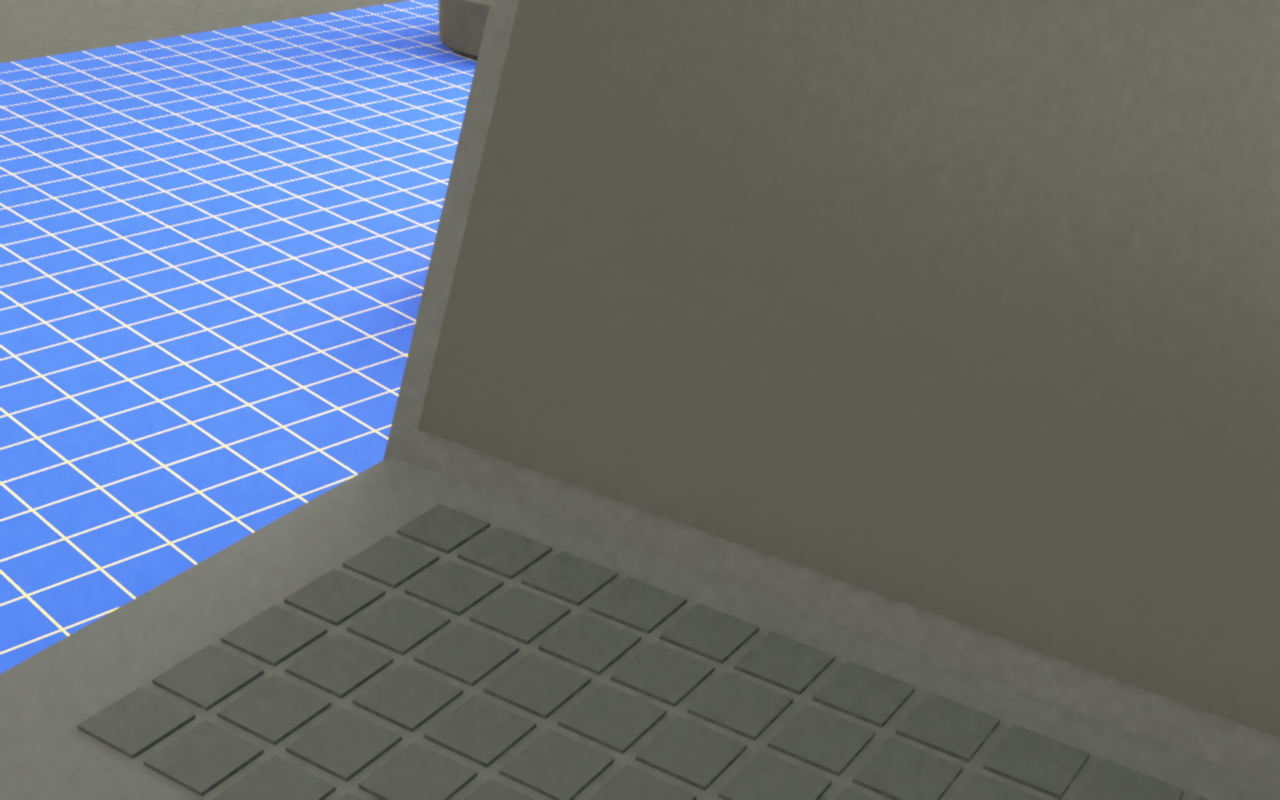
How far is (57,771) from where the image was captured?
12.39 inches

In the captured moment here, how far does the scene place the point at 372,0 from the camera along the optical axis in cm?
429.8

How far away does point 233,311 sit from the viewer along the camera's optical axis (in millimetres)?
548

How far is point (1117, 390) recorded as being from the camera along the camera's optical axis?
1.114 ft

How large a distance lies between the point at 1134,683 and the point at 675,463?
0.116 meters

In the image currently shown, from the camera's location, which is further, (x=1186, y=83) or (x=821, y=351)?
(x=821, y=351)

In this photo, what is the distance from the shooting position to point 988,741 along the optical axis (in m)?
0.332

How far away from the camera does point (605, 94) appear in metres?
0.403

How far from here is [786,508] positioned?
37.6cm

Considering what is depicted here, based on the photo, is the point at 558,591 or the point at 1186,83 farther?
the point at 558,591

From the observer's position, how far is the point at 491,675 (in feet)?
1.139

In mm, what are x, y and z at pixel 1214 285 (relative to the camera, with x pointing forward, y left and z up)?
(330, -115, 23)

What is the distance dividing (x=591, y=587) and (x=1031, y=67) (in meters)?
0.150

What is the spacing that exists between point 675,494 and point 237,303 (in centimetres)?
22.5

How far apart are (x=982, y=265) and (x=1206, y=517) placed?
0.070 metres

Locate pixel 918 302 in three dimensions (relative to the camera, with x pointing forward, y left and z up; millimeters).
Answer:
(361, -61, 21)

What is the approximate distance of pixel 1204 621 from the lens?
33.0 centimetres

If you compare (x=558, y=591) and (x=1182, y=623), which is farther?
(x=558, y=591)

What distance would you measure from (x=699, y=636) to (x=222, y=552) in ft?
0.380

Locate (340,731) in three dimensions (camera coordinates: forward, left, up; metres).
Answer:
(0.327, 0.060, -0.066)
